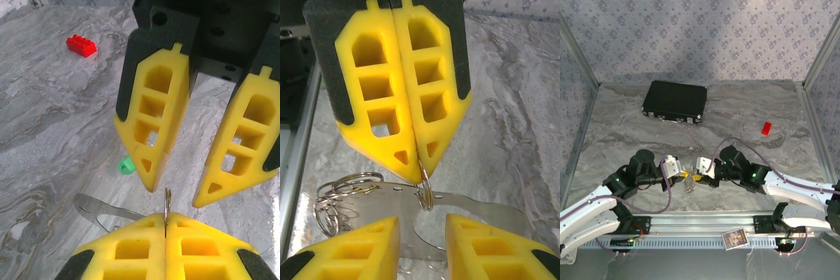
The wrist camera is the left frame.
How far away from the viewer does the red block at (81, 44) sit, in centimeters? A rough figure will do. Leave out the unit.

48

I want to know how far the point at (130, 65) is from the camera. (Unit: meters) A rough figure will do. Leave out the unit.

0.10

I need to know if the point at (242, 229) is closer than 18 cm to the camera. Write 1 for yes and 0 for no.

0

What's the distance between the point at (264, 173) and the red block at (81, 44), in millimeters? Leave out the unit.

481

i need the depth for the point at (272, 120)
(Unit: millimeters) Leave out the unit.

83

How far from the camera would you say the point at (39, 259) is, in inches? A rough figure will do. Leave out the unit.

10

